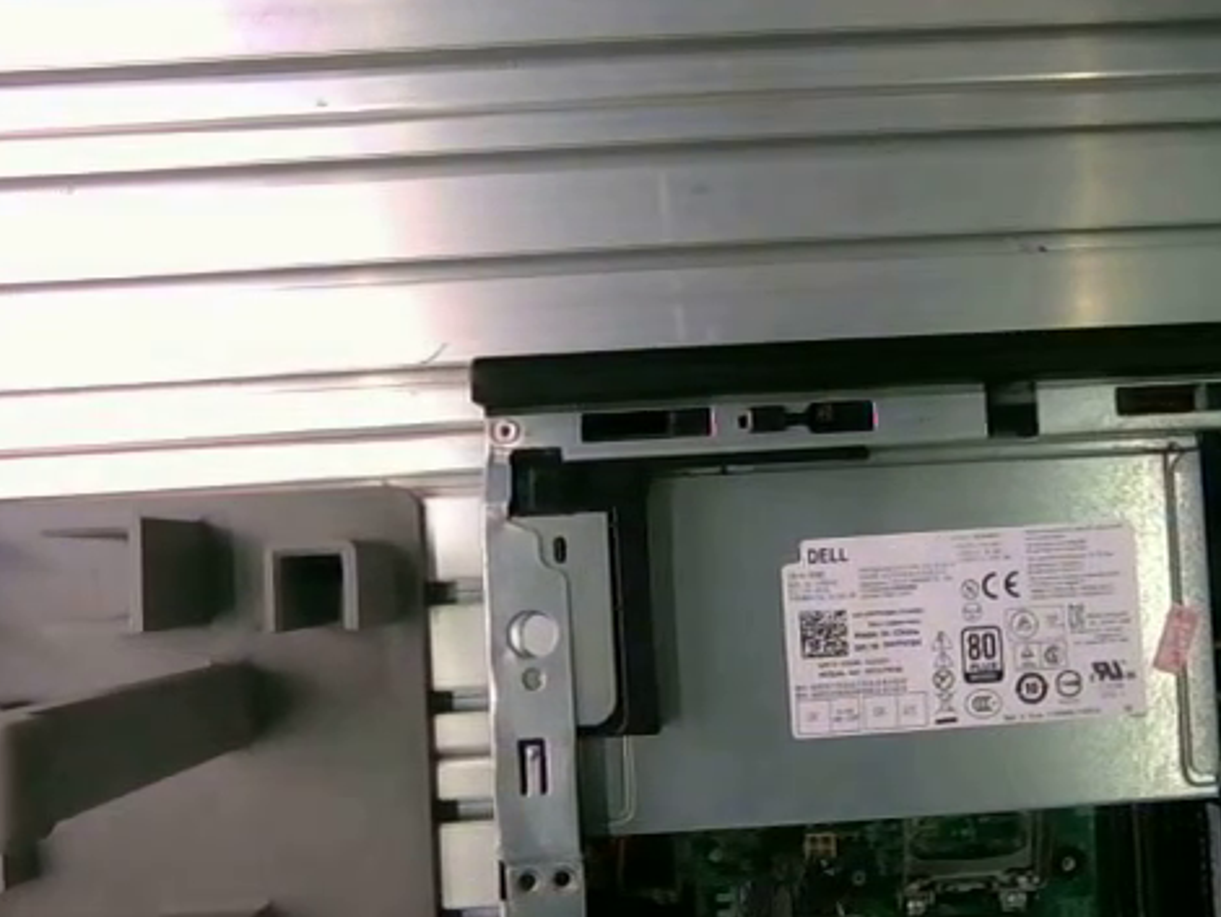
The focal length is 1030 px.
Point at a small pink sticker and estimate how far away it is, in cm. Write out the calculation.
Position in the image: (1180, 629)
Opposite edges: (1169, 670), (1187, 605)
Size in the image = √((1187 − 1169)² + (670 − 605)²) = 67 px
Physical size ≈ 1.5 cm
Distance = focal length × physical size ÷ size in the image = 1030 × 1.5 ÷ 67 = 23.1 cm
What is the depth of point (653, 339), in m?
0.383
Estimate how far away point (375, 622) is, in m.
0.348
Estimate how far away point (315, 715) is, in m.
0.371
